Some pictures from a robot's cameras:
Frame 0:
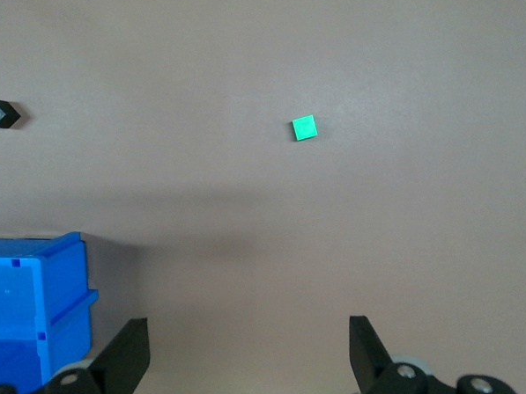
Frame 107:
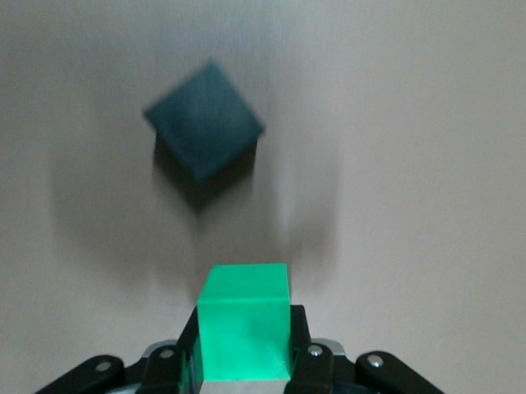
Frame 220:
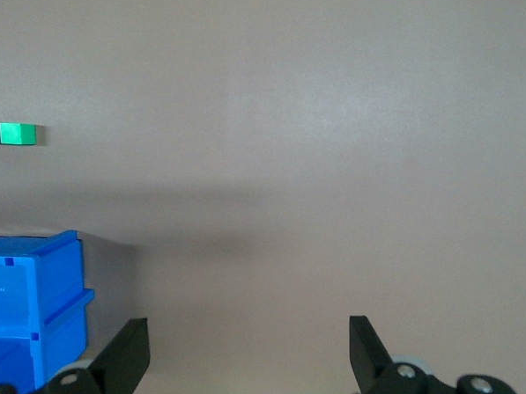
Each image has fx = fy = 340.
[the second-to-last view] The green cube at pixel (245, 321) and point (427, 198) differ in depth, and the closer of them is the green cube at pixel (245, 321).
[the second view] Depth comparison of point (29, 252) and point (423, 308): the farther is point (423, 308).
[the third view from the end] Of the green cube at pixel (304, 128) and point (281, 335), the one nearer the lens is the green cube at pixel (304, 128).
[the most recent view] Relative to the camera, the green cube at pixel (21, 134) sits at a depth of 58 cm.
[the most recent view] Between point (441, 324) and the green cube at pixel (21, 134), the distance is 81 cm.
